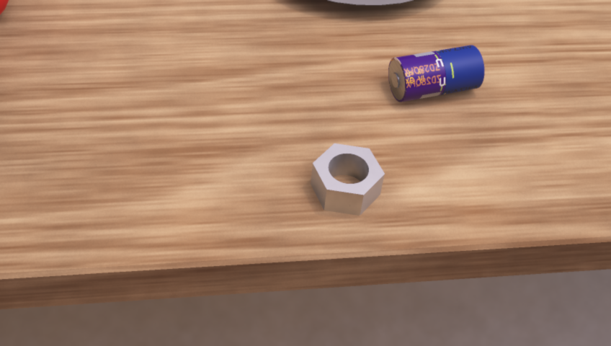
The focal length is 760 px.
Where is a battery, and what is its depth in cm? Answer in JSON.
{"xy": [436, 73], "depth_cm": 43.1}
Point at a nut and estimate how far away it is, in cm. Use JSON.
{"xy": [349, 166], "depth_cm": 40.0}
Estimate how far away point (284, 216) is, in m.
0.384
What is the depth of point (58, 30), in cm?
46.9
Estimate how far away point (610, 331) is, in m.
1.062
